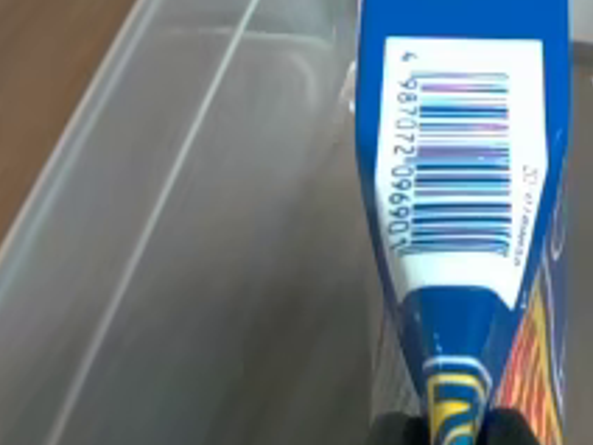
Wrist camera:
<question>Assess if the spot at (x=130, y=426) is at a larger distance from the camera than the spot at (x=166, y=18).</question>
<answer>Yes</answer>
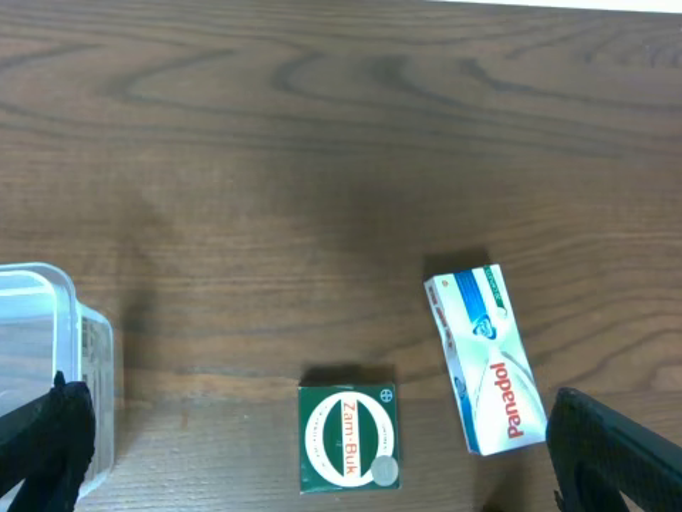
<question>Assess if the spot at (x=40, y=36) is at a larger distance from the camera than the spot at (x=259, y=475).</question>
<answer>Yes</answer>
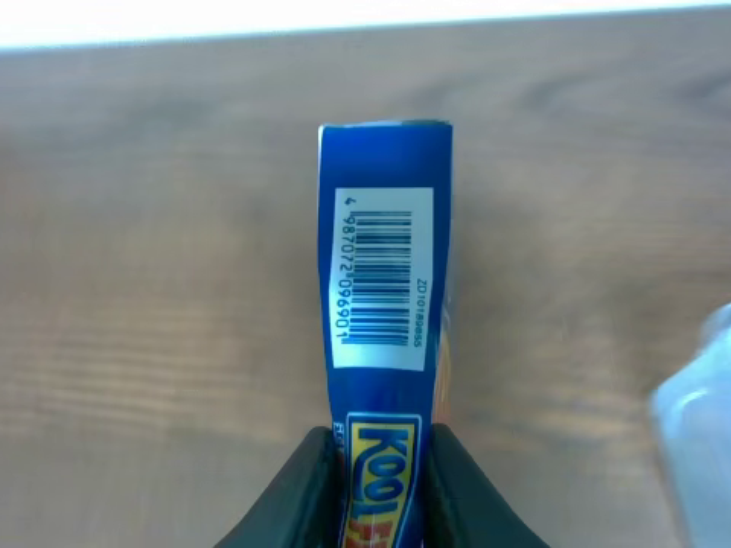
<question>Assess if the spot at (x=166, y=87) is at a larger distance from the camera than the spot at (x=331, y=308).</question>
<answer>Yes</answer>
